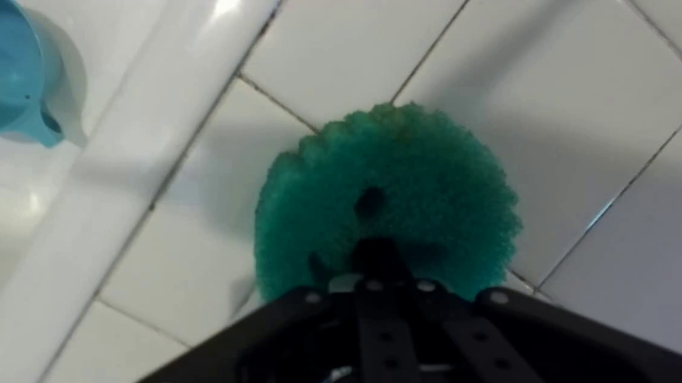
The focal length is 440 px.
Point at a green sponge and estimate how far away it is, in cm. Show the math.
Pixel: (395, 177)
Edges: (258, 202), (517, 200)
Size in the image = √((517 - 258)² + (202 - 200)²) = 259 px
Real size ≈ 9.0 cm
Distance = focal length × real size / size in the image = 440 × 9.0 / 259 = 15.3 cm
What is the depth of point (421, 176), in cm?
14.8
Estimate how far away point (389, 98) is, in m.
0.17
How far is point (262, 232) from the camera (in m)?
0.15
